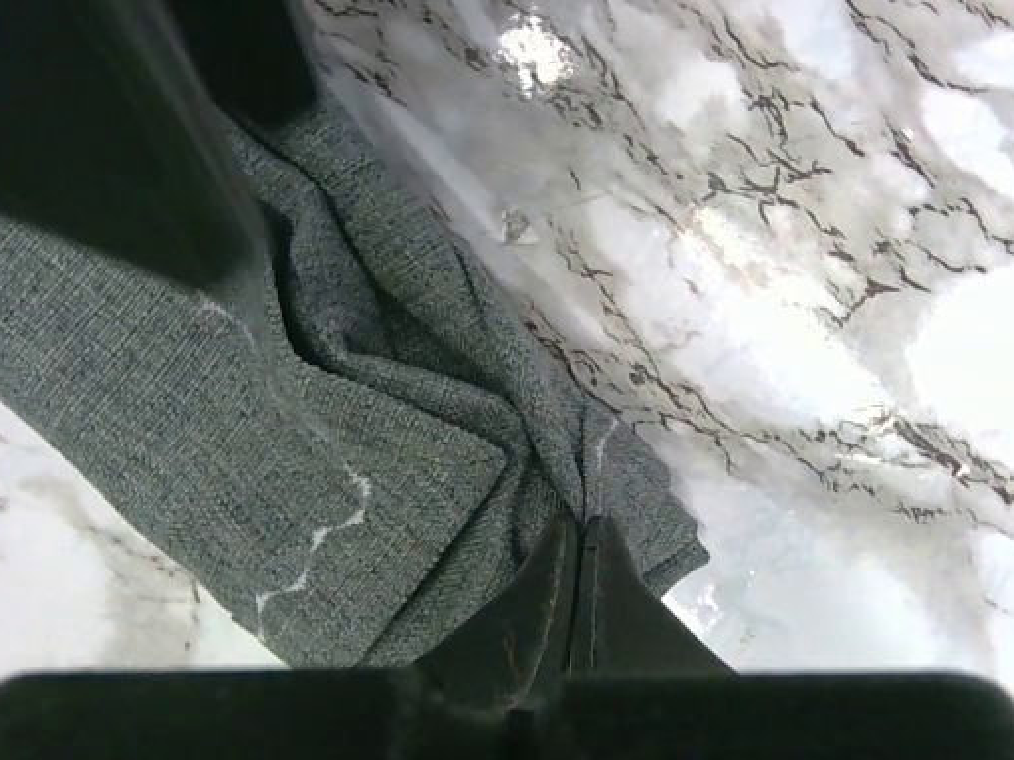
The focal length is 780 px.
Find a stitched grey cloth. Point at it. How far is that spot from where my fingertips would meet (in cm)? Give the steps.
Where the fingertips would meet: at (586, 535), depth ≈ 14.9 cm
Stitched grey cloth: at (342, 433), depth ≈ 14.4 cm
Ahead = object depth - fingertip depth = 14.4 - 14.9 = -0.5 cm
Right of the fingertips ≈ -4.5 cm
Down from the fingertips ≈ -1.9 cm
Straight-line distance = √(ahead² + right² + down²) = √((-0.5)² + (-4.5)² + (-1.9)²) = 4.9 cm
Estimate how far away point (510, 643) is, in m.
0.086
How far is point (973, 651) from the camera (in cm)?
20.0
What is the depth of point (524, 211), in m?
0.163
